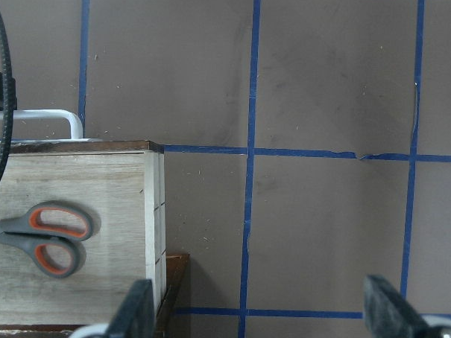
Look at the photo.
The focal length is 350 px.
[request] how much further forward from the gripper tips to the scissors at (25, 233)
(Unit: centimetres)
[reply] 20 cm
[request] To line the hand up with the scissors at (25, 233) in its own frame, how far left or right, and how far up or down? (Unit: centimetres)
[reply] Left by 23 cm, then down by 4 cm
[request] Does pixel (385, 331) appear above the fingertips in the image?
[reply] No
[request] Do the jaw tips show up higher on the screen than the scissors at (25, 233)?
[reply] No
